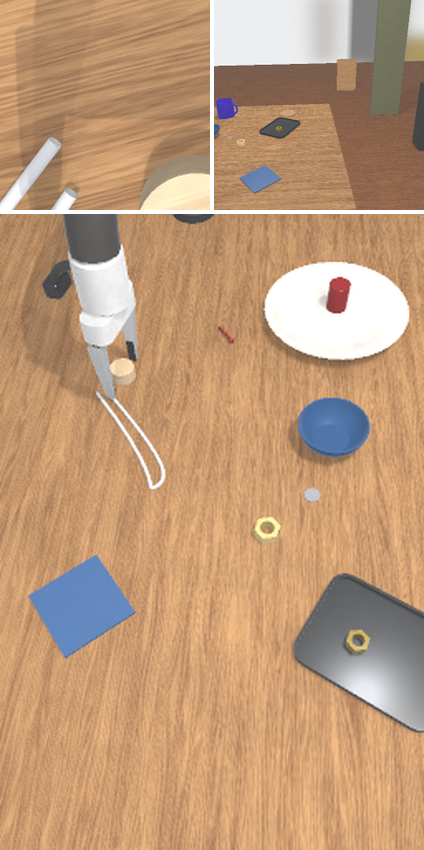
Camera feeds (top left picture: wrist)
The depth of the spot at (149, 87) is 15.9 cm.
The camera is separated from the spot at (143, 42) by 15.7 cm.
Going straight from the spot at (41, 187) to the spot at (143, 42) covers 6.7 cm.
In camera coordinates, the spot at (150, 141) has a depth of 16.3 cm.
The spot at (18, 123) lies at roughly 16.9 cm from the camera.
